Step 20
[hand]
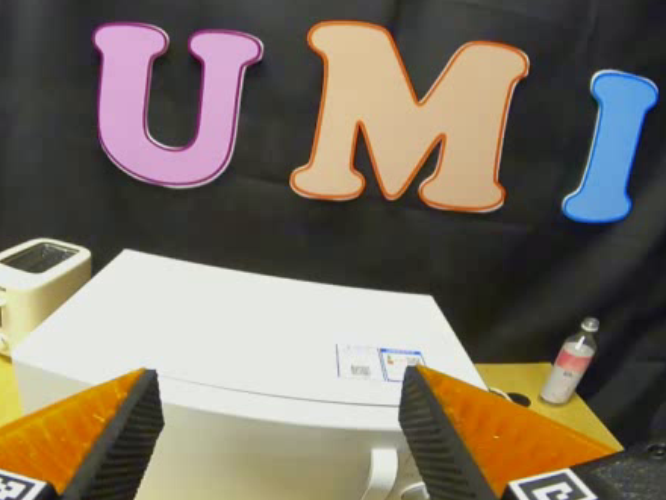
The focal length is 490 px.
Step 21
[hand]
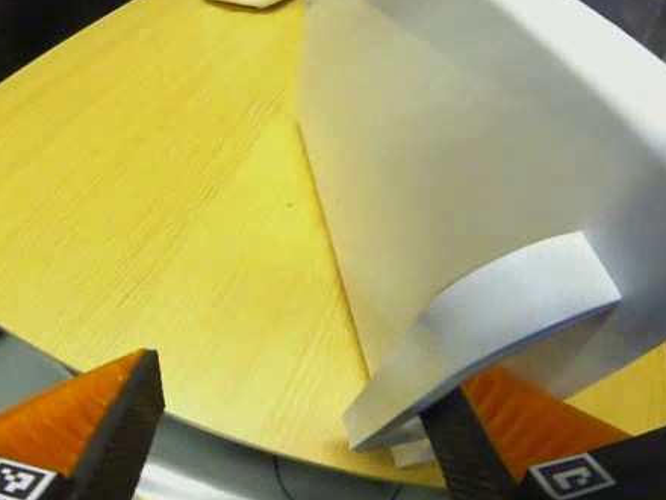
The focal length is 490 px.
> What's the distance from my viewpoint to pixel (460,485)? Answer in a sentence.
Pixel (460,485) sits 105mm from the camera.
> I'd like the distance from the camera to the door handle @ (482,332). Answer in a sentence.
Measured from the camera, the door handle @ (482,332) is 103mm away.
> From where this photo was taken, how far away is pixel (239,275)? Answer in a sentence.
In this image, the depth of pixel (239,275) is roughly 316mm.
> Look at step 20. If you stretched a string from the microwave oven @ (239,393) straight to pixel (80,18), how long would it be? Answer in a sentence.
As the crow flies, the microwave oven @ (239,393) to pixel (80,18) is 745mm.
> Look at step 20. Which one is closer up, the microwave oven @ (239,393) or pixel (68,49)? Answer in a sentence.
Of the two, the microwave oven @ (239,393) and pixel (68,49), the one nearest the camera is the microwave oven @ (239,393).
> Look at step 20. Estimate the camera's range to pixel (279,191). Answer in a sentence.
Along the camera's viewing axis, pixel (279,191) is 736mm out.
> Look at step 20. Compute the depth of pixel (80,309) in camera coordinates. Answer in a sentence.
The camera sees pixel (80,309) at a depth of 391mm.
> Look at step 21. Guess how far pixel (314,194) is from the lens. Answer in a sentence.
The distance between the camera and pixel (314,194) comes out to 370mm.
